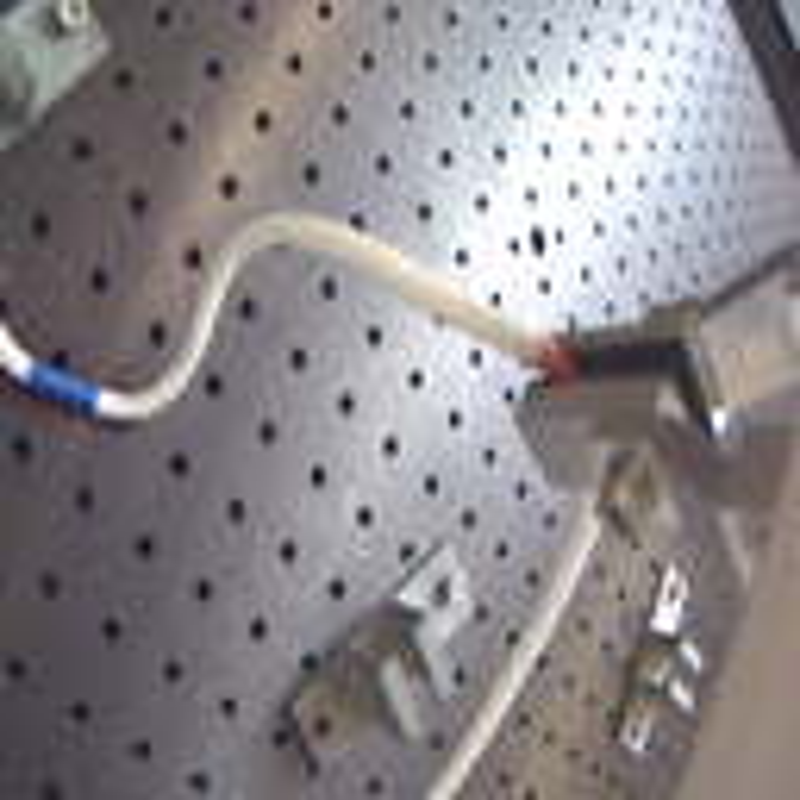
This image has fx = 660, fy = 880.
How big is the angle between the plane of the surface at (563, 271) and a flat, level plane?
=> 0 deg
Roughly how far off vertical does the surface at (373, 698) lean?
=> 2 deg
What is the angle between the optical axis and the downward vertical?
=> 35 deg
